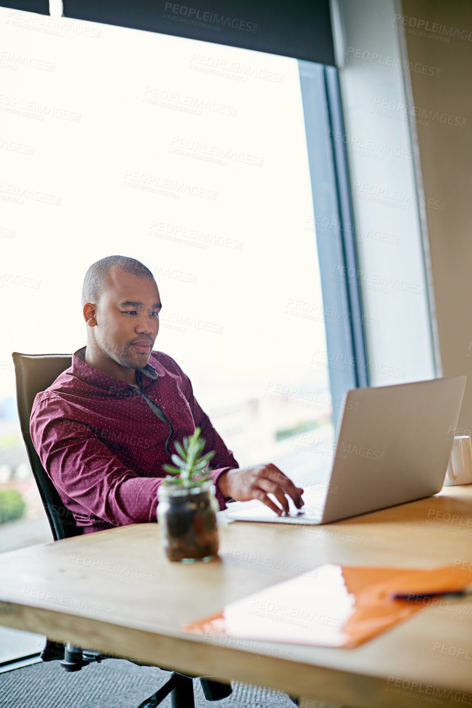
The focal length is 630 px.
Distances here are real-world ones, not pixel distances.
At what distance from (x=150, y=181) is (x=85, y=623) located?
2.15m

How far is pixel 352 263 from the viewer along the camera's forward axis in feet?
11.0

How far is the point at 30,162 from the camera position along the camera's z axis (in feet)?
7.70

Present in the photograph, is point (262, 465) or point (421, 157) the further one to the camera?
point (421, 157)

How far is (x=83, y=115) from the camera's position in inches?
97.6

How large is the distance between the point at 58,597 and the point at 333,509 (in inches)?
19.4

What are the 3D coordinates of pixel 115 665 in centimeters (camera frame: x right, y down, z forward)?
(-44, 113, 229)

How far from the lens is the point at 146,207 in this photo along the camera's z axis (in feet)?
8.57

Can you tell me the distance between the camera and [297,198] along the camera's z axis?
3205 mm

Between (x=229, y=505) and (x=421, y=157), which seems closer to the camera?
(x=229, y=505)

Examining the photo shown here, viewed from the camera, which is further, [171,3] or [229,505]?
[171,3]

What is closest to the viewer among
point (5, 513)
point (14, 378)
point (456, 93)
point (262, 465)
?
point (262, 465)

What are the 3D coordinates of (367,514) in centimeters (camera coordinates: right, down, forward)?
(25, 30, 119)

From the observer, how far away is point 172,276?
269 centimetres

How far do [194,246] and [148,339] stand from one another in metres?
1.04

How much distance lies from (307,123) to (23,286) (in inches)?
70.2

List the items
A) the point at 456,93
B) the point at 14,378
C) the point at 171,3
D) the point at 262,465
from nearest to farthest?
1. the point at 262,465
2. the point at 14,378
3. the point at 171,3
4. the point at 456,93

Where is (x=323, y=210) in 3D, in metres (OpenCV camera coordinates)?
(0.46, -0.75, 3.30)

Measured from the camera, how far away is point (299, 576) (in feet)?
2.69

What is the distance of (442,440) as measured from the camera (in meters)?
1.29

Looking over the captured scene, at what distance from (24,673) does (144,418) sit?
126 cm

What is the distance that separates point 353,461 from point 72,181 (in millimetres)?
1808

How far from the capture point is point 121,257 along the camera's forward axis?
5.97 feet
